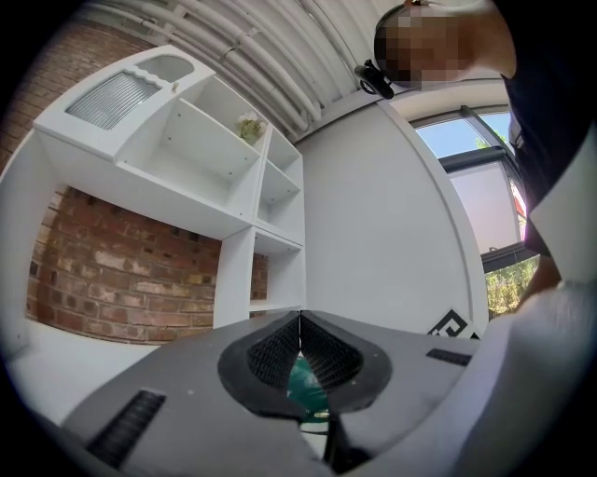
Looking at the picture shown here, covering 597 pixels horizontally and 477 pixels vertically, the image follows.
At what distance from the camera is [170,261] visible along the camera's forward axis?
446 millimetres

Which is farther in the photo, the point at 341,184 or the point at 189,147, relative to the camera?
the point at 341,184

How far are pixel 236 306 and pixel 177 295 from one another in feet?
0.971

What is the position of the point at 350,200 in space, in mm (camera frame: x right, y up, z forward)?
(372, 274, 977)

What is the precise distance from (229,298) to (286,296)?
0.278m

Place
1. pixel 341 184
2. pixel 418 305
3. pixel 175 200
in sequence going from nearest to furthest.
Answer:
pixel 175 200 < pixel 418 305 < pixel 341 184

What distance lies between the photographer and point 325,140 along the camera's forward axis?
1.346m

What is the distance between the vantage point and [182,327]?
0.411 metres

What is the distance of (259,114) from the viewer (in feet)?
2.028

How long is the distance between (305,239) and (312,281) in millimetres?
334

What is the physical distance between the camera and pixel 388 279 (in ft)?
2.269

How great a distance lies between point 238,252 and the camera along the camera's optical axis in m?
0.460

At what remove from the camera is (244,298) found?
374 millimetres

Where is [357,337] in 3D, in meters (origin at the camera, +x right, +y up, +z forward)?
(0.030, -0.052, 0.061)

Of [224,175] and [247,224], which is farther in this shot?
[224,175]

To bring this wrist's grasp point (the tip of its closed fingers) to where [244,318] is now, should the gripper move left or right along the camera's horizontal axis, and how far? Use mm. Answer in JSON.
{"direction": "left", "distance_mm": 162}

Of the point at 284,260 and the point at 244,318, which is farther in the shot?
the point at 284,260

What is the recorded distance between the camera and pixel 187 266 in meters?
0.501

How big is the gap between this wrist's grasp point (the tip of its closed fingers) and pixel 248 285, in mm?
329

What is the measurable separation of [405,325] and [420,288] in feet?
0.695

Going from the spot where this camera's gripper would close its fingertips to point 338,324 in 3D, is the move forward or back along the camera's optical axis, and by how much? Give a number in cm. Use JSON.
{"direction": "back", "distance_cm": 3.3}

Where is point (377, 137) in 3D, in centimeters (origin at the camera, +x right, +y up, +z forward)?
(67.4, 87.4, 97.1)

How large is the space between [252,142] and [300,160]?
35.6 cm

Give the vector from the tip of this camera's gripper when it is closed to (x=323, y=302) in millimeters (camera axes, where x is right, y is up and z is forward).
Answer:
(150, -373, 767)

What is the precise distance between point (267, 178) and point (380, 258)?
76.9 centimetres

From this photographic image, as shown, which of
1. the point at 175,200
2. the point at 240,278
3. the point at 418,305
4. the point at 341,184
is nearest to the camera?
the point at 175,200

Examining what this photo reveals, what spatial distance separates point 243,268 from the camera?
0.415 meters
